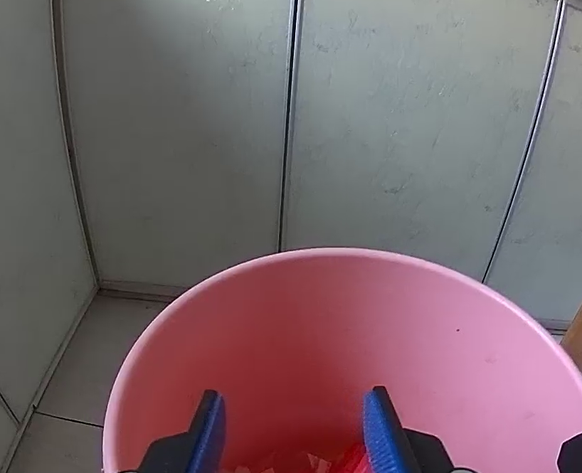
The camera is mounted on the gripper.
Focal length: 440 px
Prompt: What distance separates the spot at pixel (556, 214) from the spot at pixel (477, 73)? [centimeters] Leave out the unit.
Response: 30.8

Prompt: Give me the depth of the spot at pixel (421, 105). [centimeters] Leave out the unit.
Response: 63.1

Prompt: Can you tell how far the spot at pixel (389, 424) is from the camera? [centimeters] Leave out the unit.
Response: 9.6

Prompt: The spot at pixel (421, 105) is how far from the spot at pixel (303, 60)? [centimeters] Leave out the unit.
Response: 18.9

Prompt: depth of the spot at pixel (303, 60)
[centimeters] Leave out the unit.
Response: 60.8

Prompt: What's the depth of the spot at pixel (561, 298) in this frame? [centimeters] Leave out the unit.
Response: 80.4

